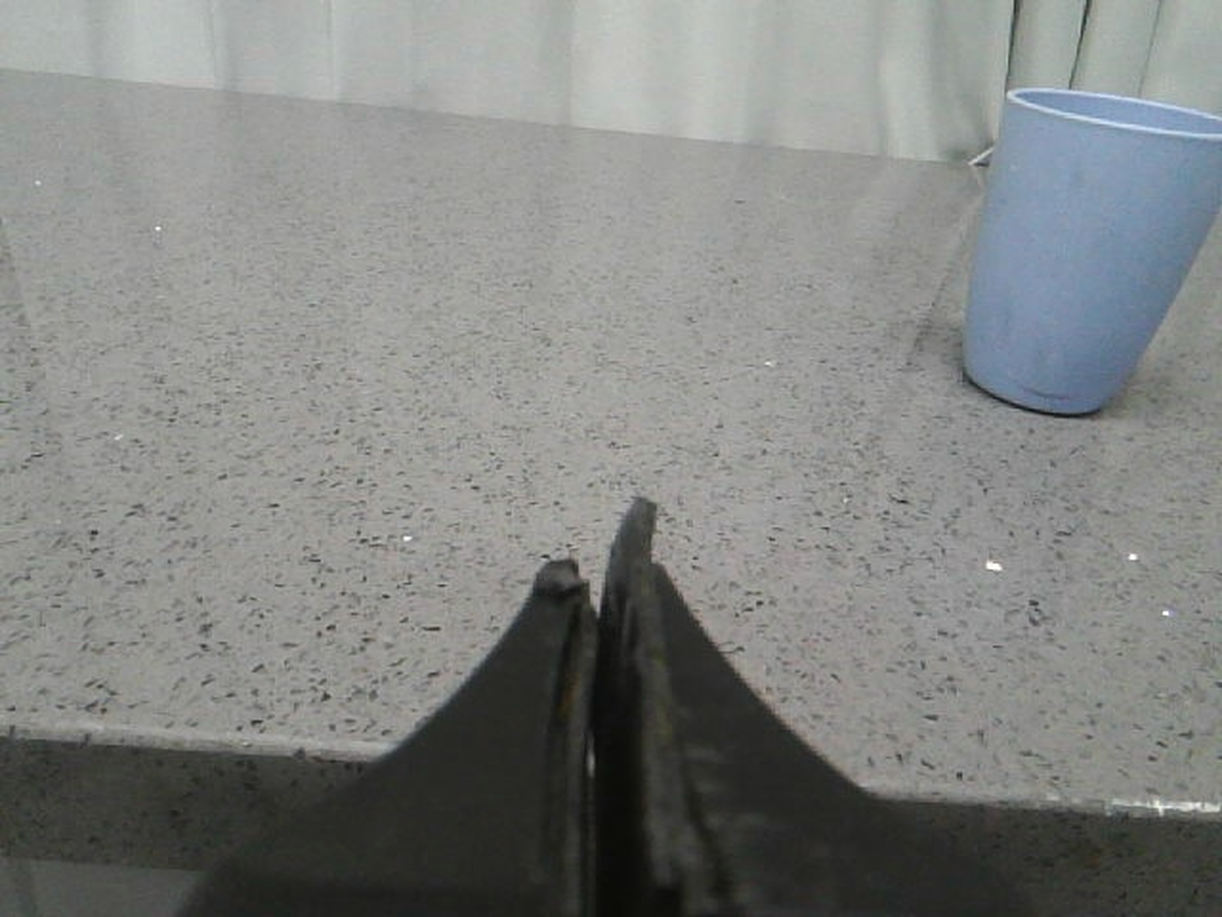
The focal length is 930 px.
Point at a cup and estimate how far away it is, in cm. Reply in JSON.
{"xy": [1087, 245], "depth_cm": 31.3}
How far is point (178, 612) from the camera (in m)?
0.215
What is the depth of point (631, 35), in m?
0.732
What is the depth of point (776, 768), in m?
0.074
